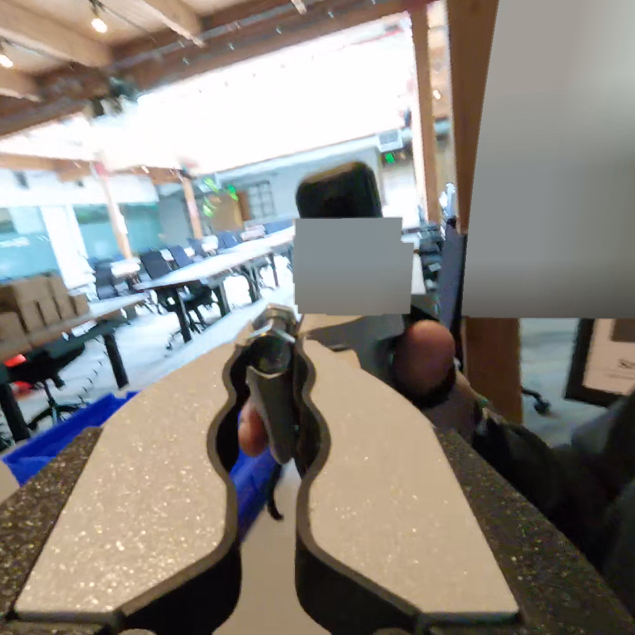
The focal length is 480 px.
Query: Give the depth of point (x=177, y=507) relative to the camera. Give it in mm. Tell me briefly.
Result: It's about 72 mm away.
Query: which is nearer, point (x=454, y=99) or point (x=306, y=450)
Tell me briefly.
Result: Point (x=306, y=450) is in front.
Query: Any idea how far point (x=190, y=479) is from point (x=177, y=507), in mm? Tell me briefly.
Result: Straight line: 7 mm.
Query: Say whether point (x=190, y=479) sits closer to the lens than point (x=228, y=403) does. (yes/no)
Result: Yes
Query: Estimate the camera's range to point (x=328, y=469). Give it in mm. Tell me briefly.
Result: 84 mm or so.
